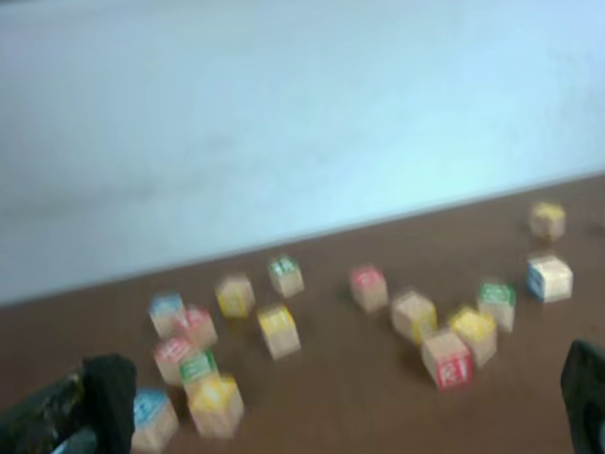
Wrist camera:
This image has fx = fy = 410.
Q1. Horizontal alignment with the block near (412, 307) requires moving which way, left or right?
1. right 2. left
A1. 1

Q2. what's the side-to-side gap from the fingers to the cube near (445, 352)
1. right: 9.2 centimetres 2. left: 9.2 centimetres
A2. 1

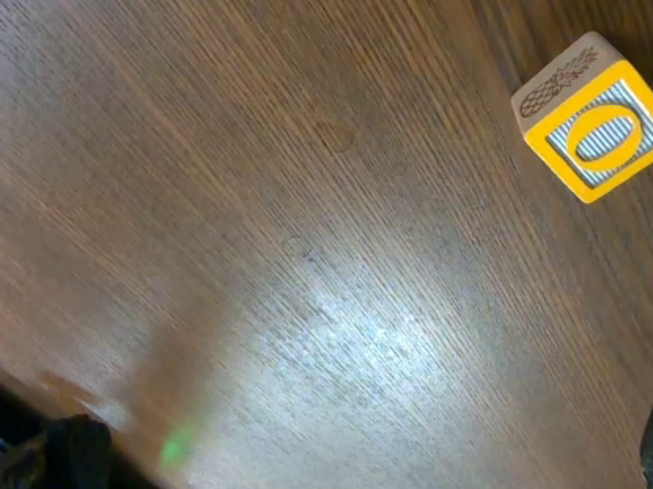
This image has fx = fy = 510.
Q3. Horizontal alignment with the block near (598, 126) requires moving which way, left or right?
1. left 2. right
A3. 2

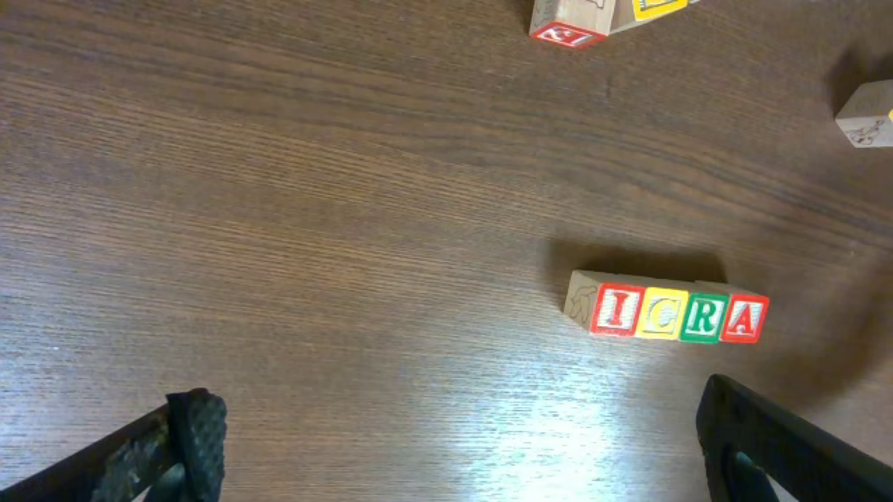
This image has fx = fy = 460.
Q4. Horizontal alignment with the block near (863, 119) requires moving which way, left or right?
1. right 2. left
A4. 1

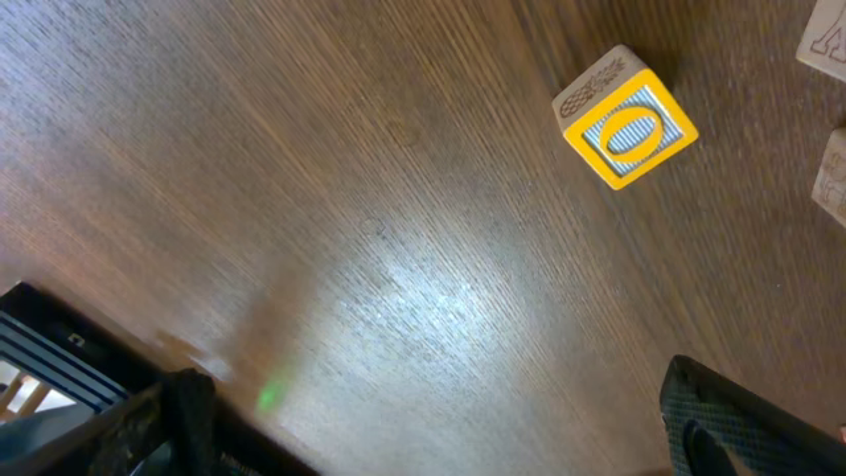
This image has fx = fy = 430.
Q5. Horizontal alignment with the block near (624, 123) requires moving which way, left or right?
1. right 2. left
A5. 1

